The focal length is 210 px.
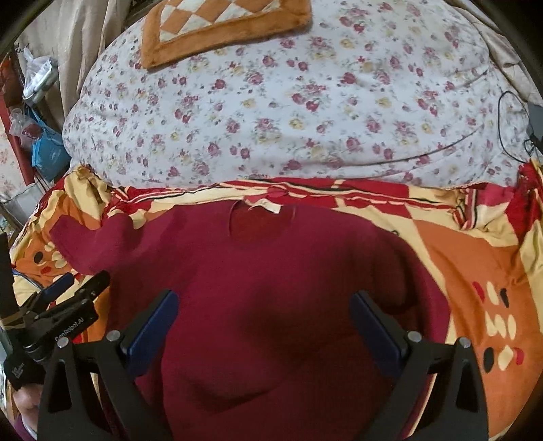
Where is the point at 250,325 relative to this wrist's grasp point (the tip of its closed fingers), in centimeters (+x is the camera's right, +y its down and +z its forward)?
(-1.3, 5.8, 6.6)

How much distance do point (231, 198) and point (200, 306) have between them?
0.215 metres

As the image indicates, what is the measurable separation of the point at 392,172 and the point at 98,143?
0.782 meters

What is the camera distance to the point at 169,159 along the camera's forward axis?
416mm

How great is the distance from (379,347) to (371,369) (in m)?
0.093

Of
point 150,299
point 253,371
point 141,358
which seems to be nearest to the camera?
point 141,358

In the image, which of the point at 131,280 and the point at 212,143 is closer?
the point at 131,280

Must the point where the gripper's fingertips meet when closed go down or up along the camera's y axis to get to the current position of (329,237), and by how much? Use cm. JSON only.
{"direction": "up", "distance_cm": 2.9}

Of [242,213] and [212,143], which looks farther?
[212,143]

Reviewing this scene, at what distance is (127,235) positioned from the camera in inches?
11.74

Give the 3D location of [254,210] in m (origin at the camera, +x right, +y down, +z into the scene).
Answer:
(-0.013, -0.034, 0.324)

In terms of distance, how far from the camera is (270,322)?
19.3cm

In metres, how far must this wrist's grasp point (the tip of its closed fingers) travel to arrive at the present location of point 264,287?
0.100

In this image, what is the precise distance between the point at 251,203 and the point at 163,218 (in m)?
0.160

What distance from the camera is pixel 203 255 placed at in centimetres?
27.5

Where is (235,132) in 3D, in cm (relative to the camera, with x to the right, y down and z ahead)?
(-5.1, -18.7, 36.1)

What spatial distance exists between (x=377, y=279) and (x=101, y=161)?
721mm

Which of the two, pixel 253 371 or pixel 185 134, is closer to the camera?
pixel 253 371

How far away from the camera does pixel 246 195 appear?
37.3 cm

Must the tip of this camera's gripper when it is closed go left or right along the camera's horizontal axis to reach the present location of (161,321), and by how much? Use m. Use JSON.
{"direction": "left", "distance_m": 0.051}

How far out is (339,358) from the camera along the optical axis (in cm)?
14.5

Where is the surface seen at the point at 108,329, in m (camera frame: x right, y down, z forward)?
(-0.210, 0.134, 0.203)

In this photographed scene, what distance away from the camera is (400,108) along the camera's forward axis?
27.4cm

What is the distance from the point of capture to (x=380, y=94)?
27.9 centimetres

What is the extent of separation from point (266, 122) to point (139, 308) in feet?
1.180

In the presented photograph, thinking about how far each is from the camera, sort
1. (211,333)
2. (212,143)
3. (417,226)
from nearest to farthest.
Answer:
(211,333), (417,226), (212,143)

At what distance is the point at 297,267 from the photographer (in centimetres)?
23.7
